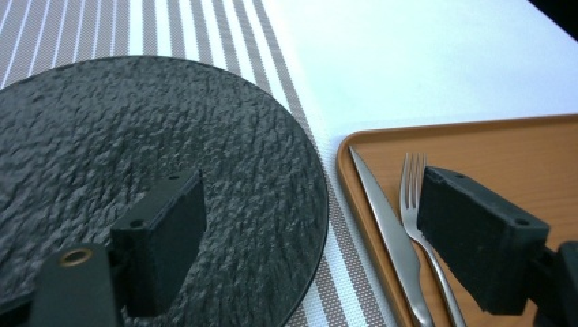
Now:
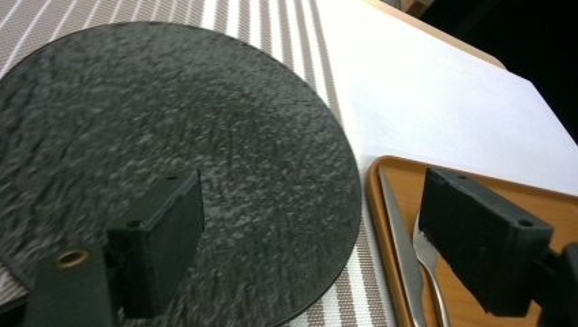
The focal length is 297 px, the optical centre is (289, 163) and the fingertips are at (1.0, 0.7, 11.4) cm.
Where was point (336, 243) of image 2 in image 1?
[303, 249]
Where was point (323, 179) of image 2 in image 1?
[282, 180]
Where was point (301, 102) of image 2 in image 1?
[246, 103]
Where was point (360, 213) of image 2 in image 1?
[328, 206]
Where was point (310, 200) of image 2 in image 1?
[270, 209]
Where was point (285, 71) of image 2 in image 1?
[222, 74]
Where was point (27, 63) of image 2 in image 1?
out of view
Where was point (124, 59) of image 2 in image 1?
[40, 115]
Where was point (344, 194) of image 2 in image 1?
[307, 191]
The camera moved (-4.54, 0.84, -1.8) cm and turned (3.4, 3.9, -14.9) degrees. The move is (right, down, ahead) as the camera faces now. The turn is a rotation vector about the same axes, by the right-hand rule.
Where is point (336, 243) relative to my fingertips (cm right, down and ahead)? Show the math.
Same point in image 1: (303, 249)
Lens distortion: small
With the camera's turn undone = (303, 249) rotated by (-3.4, -3.9, 14.9) degrees = (258, 267)
Shift in x = 258 − 336 = -78 px
Pixels from centre = 258 − 289 = -31 px
Depth = (focal length × move right − pixels from centre × move ahead) ÷ shift = (297 × (-4.54) − (-31) × (-1.8)) ÷ (-78) = (-1348.38 − 55.8) ÷ (-78) = -1404.18 ÷ (-78) = 18.0 cm
Right of the camera = (x − centre x) × depth ÷ focal length = (336 − 289) × 18.0 ÷ 297 = 2.8 cm
Down from the camera = (y − centre y) × depth ÷ focal length = (243 − 163) × 18.0 ÷ 297 = 4.8 cm
From the fingertips = (right, down, depth) − fingertips = (2.8, 4.8, 18.0) − (1.0, 0.7, 11.4) = (1.8, 4.1, 6.6) cm
Between the fingers? no
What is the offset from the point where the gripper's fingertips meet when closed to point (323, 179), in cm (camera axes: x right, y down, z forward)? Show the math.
Same point in image 1: (282, 180)
Lens distortion: small
With the camera's turn undone = (282, 180) rotated by (-3.4, -3.9, 14.9) degrees = (255, 193)
Shift in x = 255 − 323 = -68 px
Pixels from centre = 255 − 289 = -34 px
Depth = (focal length × move right − pixels from centre × move ahead) ÷ shift = (297 × (-4.54) − (-34) × (-1.8)) ÷ (-68) = (-1348.38 − 61.2) ÷ (-68) = -1409.58 ÷ (-68) = 20.7 cm
Right of the camera = (x − centre x) × depth ÷ focal length = (323 − 289) × 20.7 ÷ 297 = 2.4 cm
Down from the camera = (y − centre y) × depth ÷ focal length = (179 − 163) × 20.7 ÷ 297 = 1.1 cm
From the fingertips = (right, down, depth) − fingertips = (2.4, 1.1, 20.7) − (1.0, 0.7, 11.4) = (1.4, 0.4, 9.3) cm
Between the fingers? no
